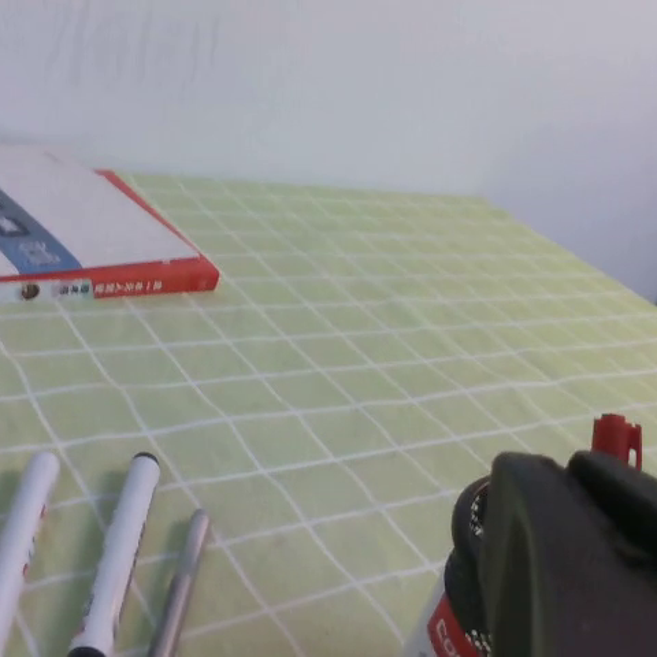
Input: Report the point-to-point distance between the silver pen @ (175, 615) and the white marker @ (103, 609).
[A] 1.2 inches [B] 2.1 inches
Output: A
